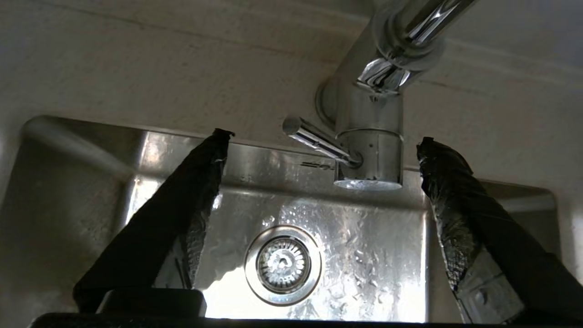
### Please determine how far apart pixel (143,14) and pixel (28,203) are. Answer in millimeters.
173 millimeters

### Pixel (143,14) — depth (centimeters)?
24.0 centimeters

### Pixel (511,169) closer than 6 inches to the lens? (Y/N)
N

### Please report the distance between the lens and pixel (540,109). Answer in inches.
11.1 inches

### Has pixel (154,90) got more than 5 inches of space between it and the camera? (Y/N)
Y

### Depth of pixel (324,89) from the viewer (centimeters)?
25.3 centimeters

